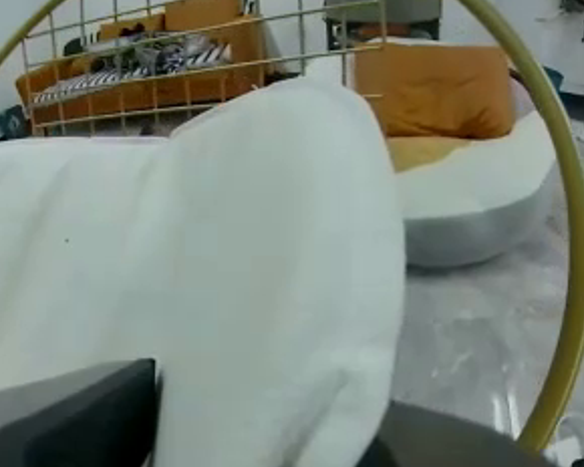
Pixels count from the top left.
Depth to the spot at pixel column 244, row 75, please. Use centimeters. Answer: 139.2 cm
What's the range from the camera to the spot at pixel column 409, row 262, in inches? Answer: 32.7 in
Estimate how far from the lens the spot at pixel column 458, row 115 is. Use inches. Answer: 35.6 in
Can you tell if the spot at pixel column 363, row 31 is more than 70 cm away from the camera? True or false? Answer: true
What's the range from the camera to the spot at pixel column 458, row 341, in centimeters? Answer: 70.1 cm
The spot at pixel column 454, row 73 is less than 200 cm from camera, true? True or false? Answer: true
